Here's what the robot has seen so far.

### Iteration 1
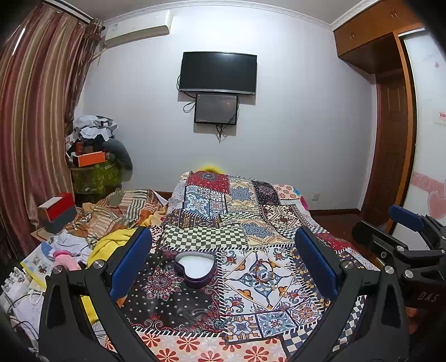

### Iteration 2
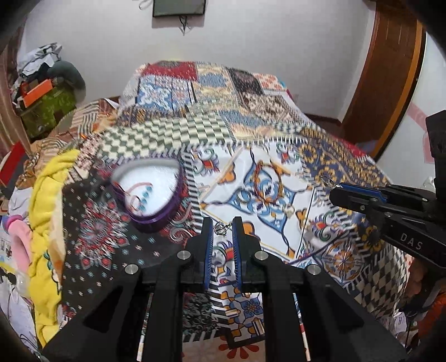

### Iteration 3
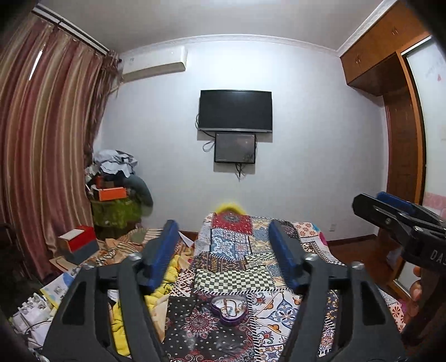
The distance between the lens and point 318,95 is 1.57 m.
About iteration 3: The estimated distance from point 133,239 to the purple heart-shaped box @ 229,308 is 0.97 m.
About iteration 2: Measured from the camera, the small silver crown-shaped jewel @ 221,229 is 0.20 m away.
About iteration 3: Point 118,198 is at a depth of 1.38 m.
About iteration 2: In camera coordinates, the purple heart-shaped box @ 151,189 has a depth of 0.20 m.
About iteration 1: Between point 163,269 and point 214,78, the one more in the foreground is point 163,269.
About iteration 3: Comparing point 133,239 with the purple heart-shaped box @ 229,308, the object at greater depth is point 133,239.
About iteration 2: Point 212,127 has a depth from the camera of 0.31 m.
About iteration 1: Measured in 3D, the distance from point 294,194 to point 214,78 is 1.23 m.
